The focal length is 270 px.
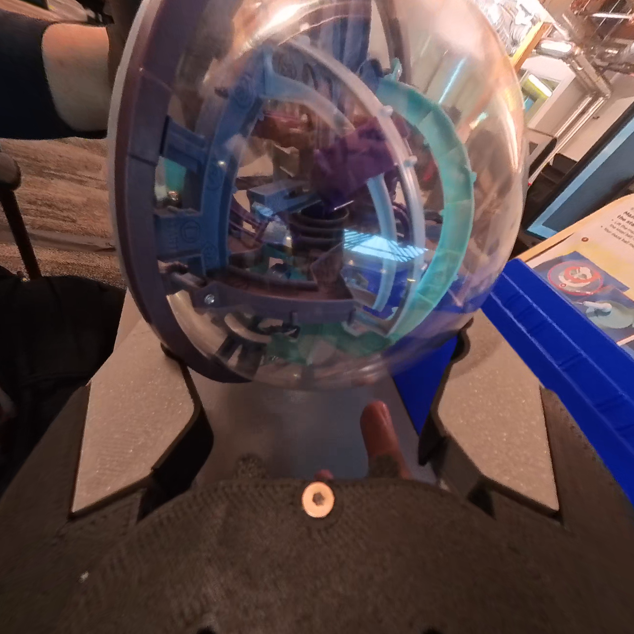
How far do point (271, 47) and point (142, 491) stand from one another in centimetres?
10.3

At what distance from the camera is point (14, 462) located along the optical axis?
0.766 ft

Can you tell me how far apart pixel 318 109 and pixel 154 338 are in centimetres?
9.0

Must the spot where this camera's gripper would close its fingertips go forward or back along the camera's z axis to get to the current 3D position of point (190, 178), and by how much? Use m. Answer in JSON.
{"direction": "back", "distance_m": 0.087}

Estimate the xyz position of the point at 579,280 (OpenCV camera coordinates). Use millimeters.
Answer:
(327, -45, 331)

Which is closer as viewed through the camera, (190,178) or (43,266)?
(190,178)

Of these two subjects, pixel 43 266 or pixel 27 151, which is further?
pixel 27 151

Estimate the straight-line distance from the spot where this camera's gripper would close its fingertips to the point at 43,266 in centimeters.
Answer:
136.2

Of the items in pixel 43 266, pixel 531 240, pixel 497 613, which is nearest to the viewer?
pixel 497 613

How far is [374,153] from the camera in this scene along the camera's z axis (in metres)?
0.07

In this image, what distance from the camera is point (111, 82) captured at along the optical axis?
15.7cm

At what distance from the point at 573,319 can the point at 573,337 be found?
20 millimetres

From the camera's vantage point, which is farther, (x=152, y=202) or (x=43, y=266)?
(x=43, y=266)

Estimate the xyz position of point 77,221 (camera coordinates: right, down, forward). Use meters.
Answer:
(-1.099, -0.441, 1.222)

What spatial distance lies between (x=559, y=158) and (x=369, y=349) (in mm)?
3793

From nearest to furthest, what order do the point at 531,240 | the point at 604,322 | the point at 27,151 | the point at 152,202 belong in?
the point at 152,202, the point at 604,322, the point at 27,151, the point at 531,240

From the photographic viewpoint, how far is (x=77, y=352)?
1.043ft

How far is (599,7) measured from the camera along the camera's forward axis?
417.5cm

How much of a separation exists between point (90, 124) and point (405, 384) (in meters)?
0.39

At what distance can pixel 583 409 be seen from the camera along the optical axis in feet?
0.89

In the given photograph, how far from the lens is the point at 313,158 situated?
0.229 feet

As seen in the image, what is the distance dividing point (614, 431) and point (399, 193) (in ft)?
1.13

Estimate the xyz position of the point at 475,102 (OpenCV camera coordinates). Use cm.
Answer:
(4.3, -5.8, 7.2)

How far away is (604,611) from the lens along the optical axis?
0.134 feet

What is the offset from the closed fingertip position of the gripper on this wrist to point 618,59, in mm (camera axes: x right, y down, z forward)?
(4975, -4226, 4234)

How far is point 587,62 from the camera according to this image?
451.3 centimetres

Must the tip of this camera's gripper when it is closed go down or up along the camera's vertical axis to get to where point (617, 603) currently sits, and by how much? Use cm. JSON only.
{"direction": "down", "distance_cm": 5.9}
